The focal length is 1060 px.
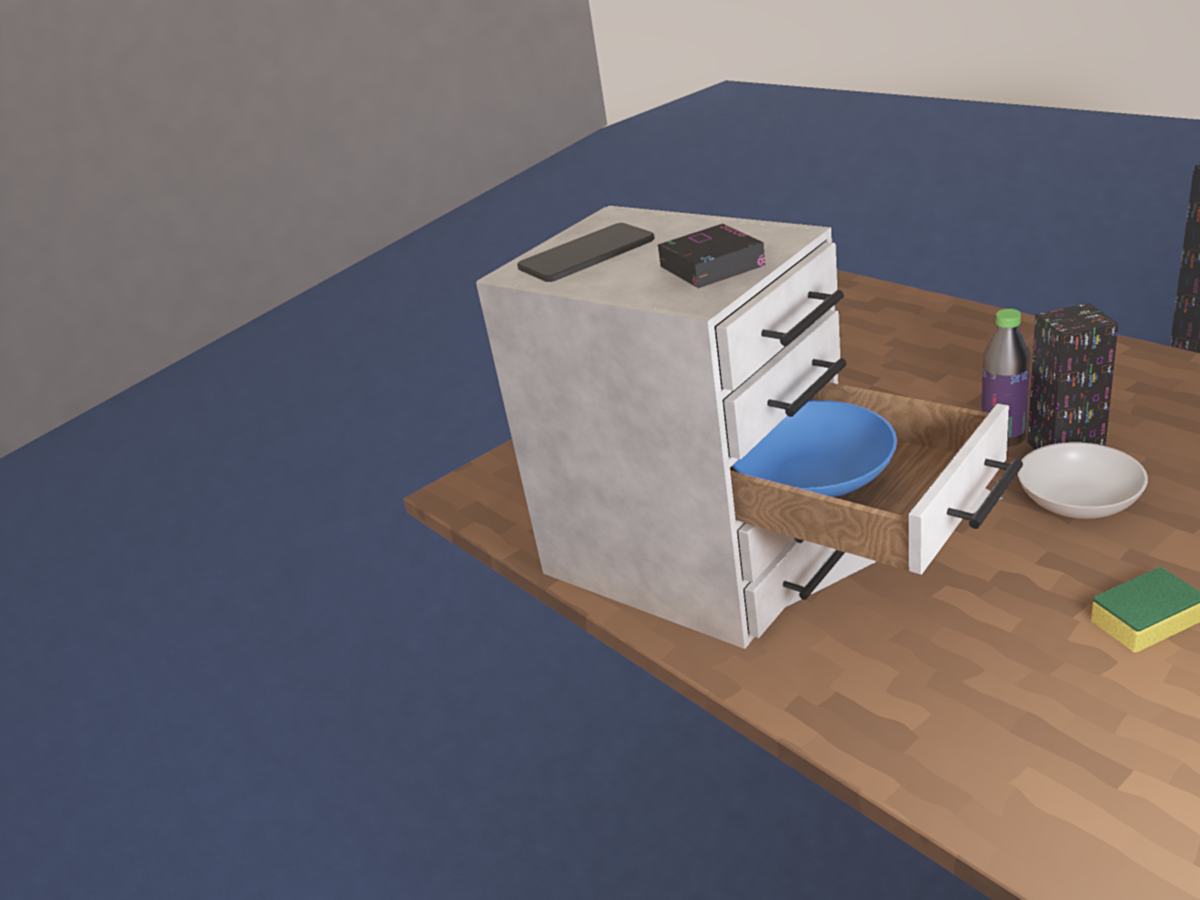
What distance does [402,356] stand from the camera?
4142mm

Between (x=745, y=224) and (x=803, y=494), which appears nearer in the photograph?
(x=803, y=494)

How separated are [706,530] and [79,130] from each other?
3693 millimetres

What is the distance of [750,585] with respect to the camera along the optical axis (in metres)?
1.186

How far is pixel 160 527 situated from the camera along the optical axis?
130.73 inches

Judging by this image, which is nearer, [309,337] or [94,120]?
[94,120]

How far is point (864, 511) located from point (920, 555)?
2.58 inches

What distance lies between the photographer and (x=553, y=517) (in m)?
1.317

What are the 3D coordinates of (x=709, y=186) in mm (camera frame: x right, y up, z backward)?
(549, 1320, -5326)

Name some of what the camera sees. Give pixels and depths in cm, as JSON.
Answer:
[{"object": "box", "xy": [1071, 376], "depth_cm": 135.2}, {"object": "phone", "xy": [585, 252], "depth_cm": 119.0}]

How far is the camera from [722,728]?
225.2cm

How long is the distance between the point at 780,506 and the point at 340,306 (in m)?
3.916

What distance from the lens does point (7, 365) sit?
3885 millimetres

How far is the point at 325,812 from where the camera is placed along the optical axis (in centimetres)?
222.5

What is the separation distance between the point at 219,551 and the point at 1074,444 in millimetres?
2500

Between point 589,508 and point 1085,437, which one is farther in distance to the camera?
point 1085,437

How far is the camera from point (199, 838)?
7.275ft

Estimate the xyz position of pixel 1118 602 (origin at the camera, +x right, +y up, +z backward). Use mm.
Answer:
(554, -163, -1136)
